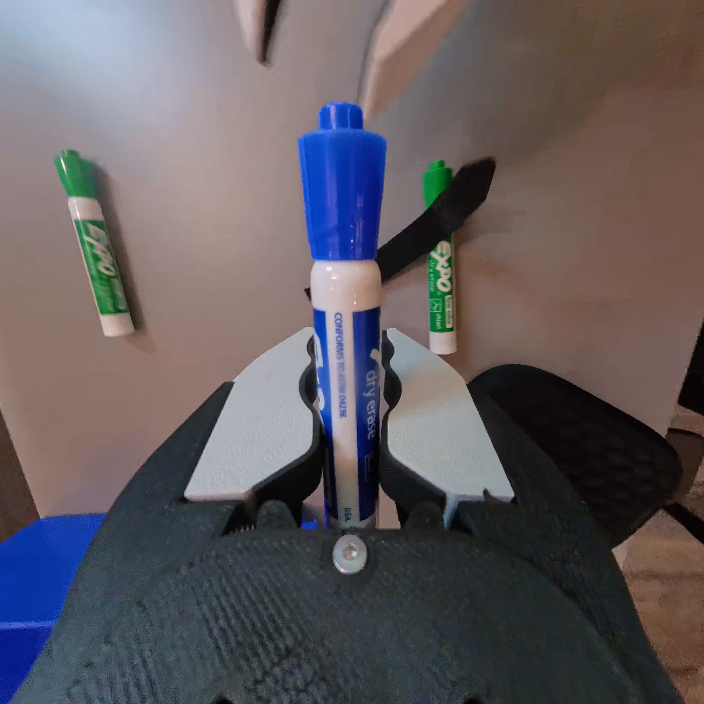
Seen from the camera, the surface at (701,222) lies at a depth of 0.19m.
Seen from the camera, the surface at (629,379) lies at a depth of 0.22m.
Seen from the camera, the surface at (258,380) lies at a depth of 0.09m.
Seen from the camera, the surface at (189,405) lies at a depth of 0.25m.
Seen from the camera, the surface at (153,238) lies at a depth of 0.21m.
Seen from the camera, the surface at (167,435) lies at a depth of 0.26m.
